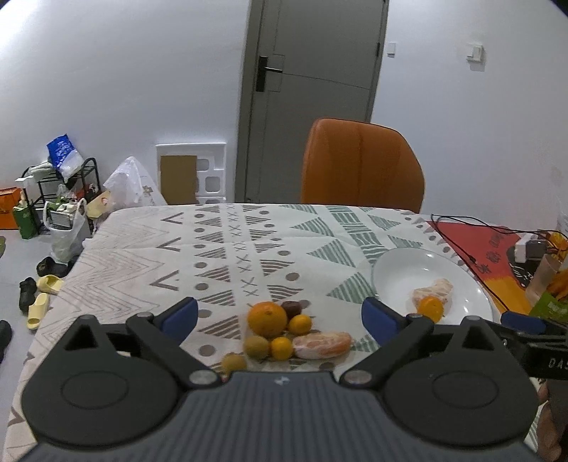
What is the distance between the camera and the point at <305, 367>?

26.0 cm

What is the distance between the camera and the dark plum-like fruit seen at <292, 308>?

30.6 cm

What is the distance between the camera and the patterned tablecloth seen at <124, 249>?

37.7 cm

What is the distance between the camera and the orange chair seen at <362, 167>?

83.9 cm

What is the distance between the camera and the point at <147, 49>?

113.9 cm

